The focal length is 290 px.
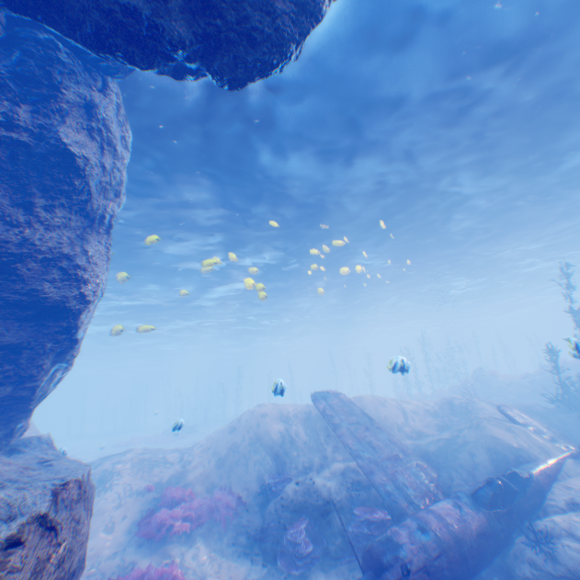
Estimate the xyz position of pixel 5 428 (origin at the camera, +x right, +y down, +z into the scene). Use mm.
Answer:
(-7039, 3439, 7346)

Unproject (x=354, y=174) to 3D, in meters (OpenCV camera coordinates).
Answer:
(2.84, -5.11, 12.93)

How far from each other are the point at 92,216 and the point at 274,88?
6.30m

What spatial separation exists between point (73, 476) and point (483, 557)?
9055 mm

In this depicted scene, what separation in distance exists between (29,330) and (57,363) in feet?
4.12

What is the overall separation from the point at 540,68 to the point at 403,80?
437cm

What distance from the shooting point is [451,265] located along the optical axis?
1042 inches

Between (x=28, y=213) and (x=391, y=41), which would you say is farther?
(x=391, y=41)

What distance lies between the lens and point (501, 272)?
30644 mm

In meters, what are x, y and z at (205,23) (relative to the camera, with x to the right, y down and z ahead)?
(-1.26, -3.99, 4.39)

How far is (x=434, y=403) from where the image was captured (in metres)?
15.5

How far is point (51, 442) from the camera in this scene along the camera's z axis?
25.4ft

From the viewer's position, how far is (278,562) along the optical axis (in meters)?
8.20

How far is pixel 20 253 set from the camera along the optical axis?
6.22 metres

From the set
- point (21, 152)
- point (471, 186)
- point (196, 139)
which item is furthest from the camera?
point (471, 186)

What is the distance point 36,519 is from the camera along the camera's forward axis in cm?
389

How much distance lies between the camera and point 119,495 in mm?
10843

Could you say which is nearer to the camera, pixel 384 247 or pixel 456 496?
pixel 456 496

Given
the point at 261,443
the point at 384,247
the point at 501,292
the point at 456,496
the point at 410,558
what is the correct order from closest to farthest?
the point at 410,558 → the point at 456,496 → the point at 261,443 → the point at 384,247 → the point at 501,292

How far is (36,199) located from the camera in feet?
20.8

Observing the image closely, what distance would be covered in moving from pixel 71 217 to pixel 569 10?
1374cm

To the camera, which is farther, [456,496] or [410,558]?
[456,496]

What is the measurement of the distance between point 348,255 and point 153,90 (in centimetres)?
1582
